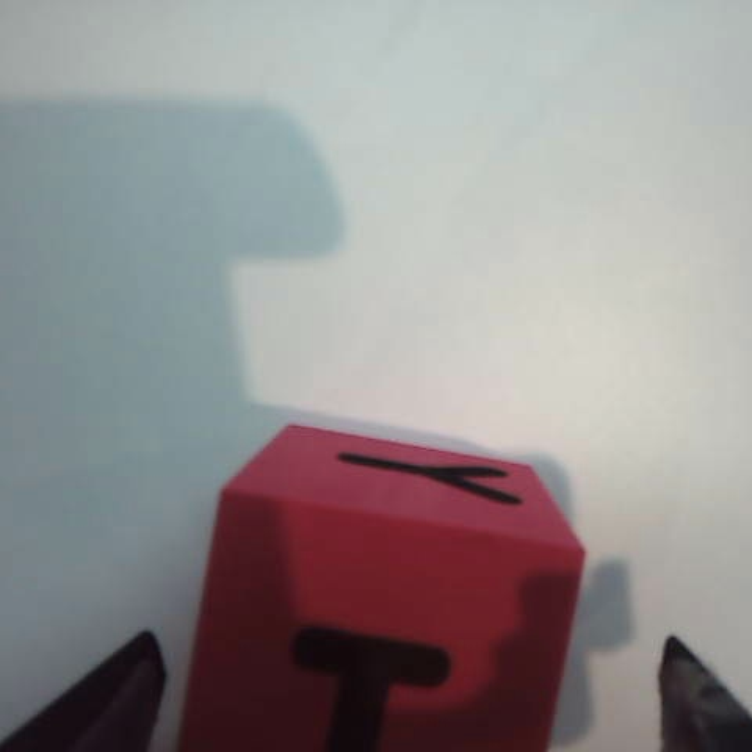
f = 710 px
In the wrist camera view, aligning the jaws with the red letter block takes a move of 0.2 centimeters to the left and 0.9 centimeters up.
